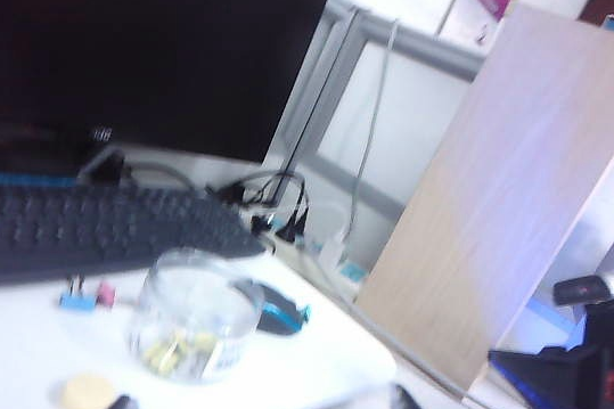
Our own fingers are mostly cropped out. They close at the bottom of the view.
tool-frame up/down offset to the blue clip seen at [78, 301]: 20.2 centimeters down
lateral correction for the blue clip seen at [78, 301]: left
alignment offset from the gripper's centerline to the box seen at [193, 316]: 8.3 centimeters left, then 18.5 centimeters down
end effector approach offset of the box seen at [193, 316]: 22.9 centimeters
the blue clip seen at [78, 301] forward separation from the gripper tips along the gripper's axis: 26.5 centimeters
